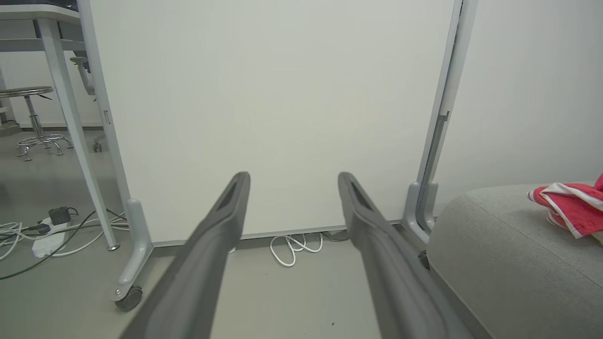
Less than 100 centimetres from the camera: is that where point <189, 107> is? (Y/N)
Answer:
Y.
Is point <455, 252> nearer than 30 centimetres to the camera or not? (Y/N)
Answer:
N.
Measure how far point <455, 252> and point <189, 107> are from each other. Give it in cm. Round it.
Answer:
Approx. 79 centimetres.
